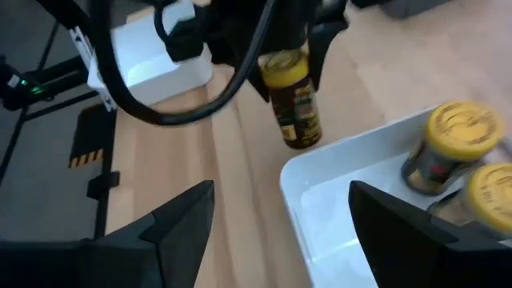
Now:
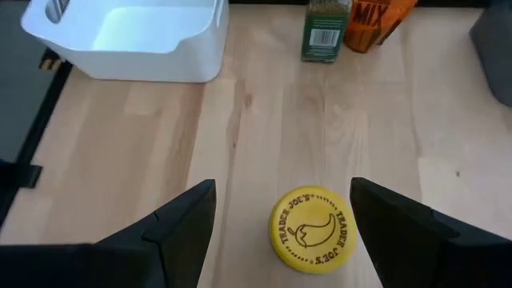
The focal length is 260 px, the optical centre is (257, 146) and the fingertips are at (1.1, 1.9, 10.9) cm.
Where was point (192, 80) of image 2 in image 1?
[196, 85]
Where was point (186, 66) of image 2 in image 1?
[190, 76]
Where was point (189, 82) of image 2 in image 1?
[194, 87]
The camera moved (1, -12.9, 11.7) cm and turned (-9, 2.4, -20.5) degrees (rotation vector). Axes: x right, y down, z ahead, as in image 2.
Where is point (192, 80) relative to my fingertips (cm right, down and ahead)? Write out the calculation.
Match in image 1: (196, 85)
Lens distortion: small
Without the rotation = (196, 85) rotated by (9, -2.4, 20.5) degrees = (215, 19)
Parallax in y = 19 - 80 = -61 px
Pixels from centre = 19 - 146 = -127 px
Depth = (focal length * move down - pixels from centre * move ahead) / parallax = (260 * (-12.9) - (-127) * 11.7) / (-61) = (-3354 - (-1485.9)) / (-61) = -1868.1 / (-61) = 30.6 cm
Right of the camera = (x - centre x) * depth / focal length = (192 - 257) * 30.6 / 260 = -7.7 cm
Down from the camera = (y - centre y) * depth / focal length = (80 - 146) * 30.6 / 260 = -7.8 cm
Offset = (right, down, depth) - fingertips = (-7.7, -7.8, 30.6) - (1.1, 1.9, 10.9) = (-8.8, -9.7, 19.7) cm
Between the fingers? no
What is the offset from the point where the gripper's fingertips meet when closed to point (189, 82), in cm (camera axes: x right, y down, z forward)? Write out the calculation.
Match in image 1: (194, 87)
Lens distortion: small
Without the rotation = (194, 87) rotated by (9, -2.4, 20.5) degrees = (213, 20)
Parallax in y = 20 - 82 = -62 px
Pixels from centre = 20 - 146 = -126 px
Depth = (focal length * move down - pixels from centre * move ahead) / parallax = (260 * (-12.9) - (-126) * 11.7) / (-62) = (-3354 - (-1474.2)) / (-62) = -1879.8 / (-62) = 30.3 cm
Right of the camera = (x - centre x) * depth / focal length = (189 - 257) * 30.3 / 260 = -7.9 cm
Down from the camera = (y - centre y) * depth / focal length = (82 - 146) * 30.3 / 260 = -7.5 cm
Offset = (right, down, depth) - fingertips = (-7.9, -7.5, 30.3) - (1.1, 1.9, 10.9) = (-9.0, -9.4, 19.4) cm
Between the fingers? no
